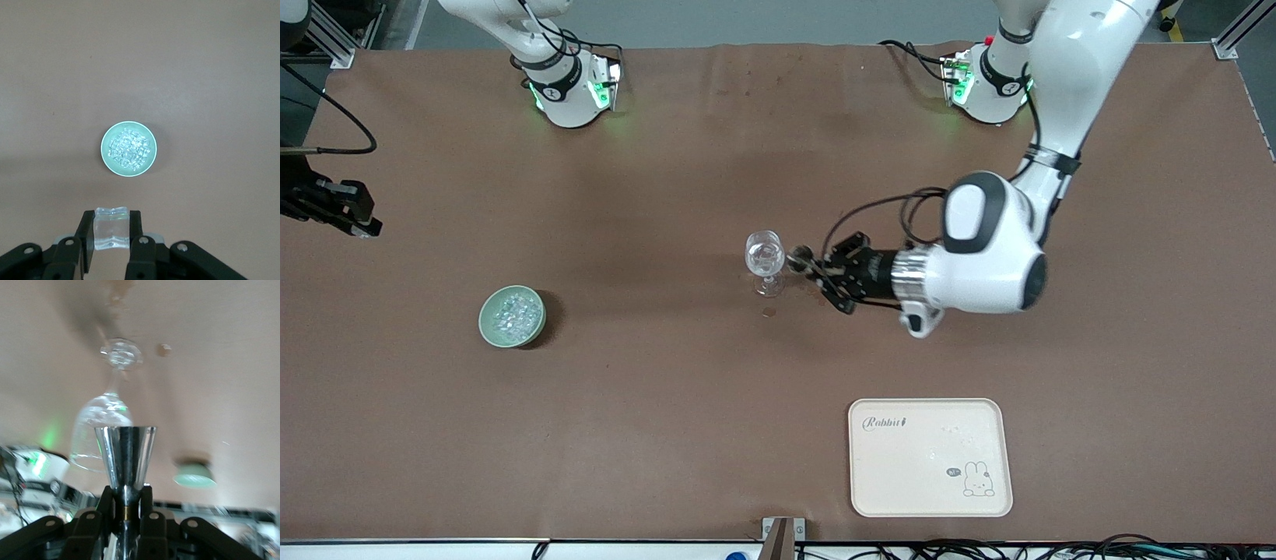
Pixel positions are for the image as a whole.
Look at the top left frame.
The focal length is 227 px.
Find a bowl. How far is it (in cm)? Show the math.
Location: (107, 158)
Opposite edges: (100, 149), (157, 149)
Size in pixels = 157 - 100 = 57 px
Actual size ≈ 13.7 cm
Distance from the camera = focal length × actual size / size in pixels = 227 × 13.7 / 57 = 54.6 cm
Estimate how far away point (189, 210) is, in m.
0.605
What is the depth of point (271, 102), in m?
0.577
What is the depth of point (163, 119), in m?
0.587
